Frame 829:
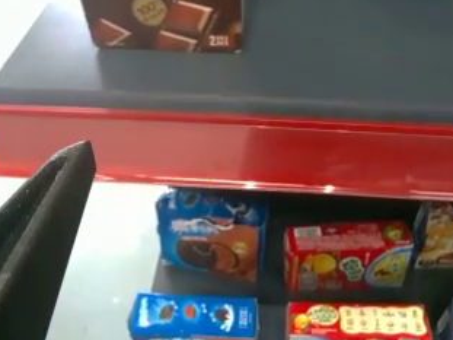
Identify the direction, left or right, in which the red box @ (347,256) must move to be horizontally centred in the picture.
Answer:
Left
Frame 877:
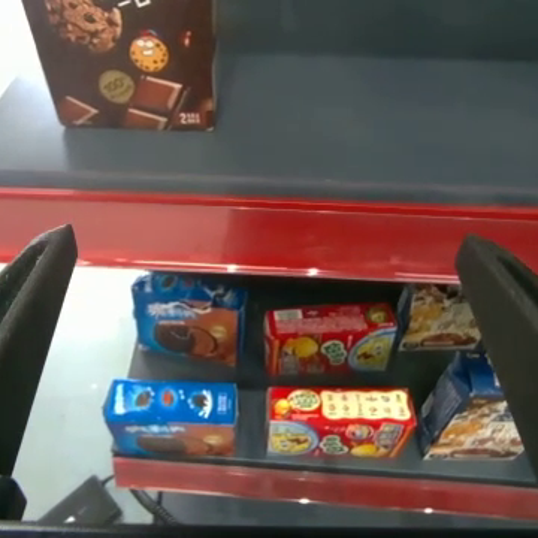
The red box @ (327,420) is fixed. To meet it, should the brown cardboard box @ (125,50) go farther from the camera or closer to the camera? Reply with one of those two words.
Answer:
Farther
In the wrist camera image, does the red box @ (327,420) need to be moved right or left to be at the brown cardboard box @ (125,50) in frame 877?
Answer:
Left
